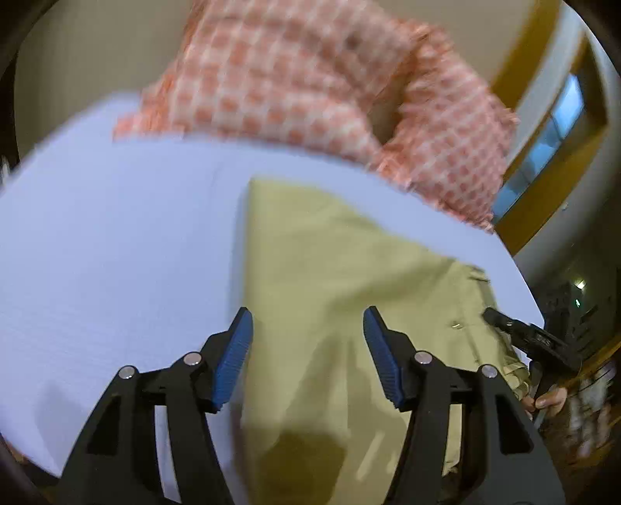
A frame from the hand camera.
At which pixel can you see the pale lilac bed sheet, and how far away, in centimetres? 116,253, 13.3cm
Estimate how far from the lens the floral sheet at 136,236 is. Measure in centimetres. Not found
